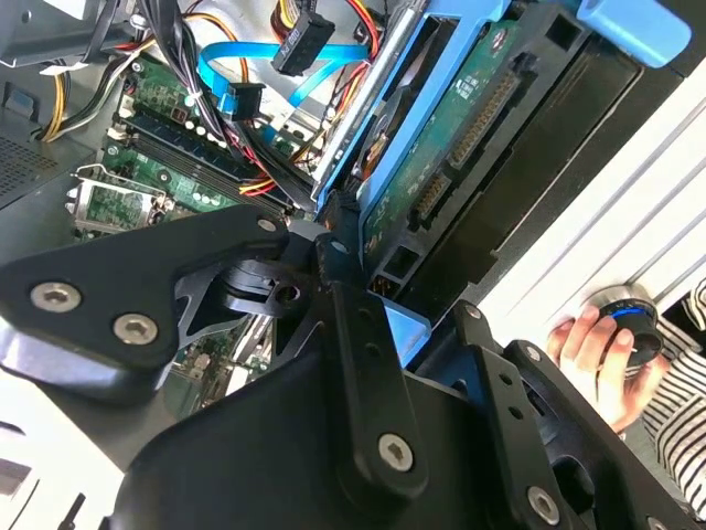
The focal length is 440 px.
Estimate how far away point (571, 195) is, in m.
0.19
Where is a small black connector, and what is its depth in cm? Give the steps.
Location: (312, 30)
Edges: (287, 36), (317, 54)
Span in the image = √((317 - 287)² + (54 - 36)²) = 35 px
Real span ≈ 1.3 cm
Depth = focal length · real span / span in the image = 440 · 1.3 / 35 = 16.3 cm
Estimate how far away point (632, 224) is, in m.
0.39
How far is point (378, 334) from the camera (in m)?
0.09
